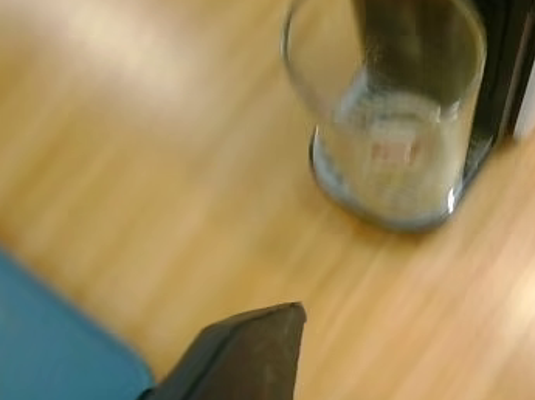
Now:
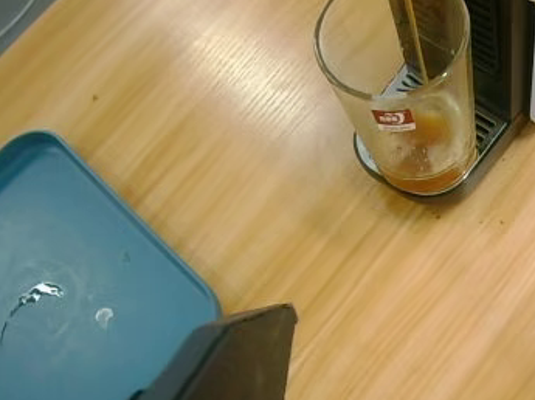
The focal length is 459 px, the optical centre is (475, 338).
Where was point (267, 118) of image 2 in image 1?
[184, 123]
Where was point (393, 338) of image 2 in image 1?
[381, 391]
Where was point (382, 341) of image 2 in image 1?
[369, 396]
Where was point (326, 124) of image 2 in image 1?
[265, 132]
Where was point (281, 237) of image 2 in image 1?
[224, 277]
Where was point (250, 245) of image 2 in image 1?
[184, 289]
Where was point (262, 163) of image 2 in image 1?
[186, 182]
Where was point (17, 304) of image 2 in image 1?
out of view
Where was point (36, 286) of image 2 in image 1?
out of view
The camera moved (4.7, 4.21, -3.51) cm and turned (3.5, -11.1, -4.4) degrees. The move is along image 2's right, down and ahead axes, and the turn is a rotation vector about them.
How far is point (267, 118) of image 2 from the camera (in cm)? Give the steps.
Same point in image 1: (184, 123)
Lens distortion: small
With the camera's turn undone = (184, 123) rotated by (-3.5, 11.1, 4.4) degrees = (315, 158)
Disparity in x = 315 - 267 = 48 px
Pixels from centre = 315 - 475 = -160 px
Depth = (focal length × move right - pixels from centre × move ahead) / disparity = (459 × 4.7 - (-160) × (-3.51)) / 48 = (2157.3 - 561.6) / 48 = 1595.7 / 48 = 33.2 cm
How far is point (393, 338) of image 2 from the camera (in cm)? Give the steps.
Same point in image 1: (381, 391)
Lens distortion: small
With the camera's turn undone = (381, 391) rotated by (-3.5, 11.1, 4.4) degrees = (466, 414)
Disparity in y = 414 - 338 = 76 px
Pixels from centre = 414 - 338 = 76 px
Depth = (focal length × move down - pixels from centre × move ahead) / disparity = (459 × 4.21 - 76 × (-3.51)) / 76 = (1932.39 - (-266.76)) / 76 = 2199.15 / 76 = 28.9 cm
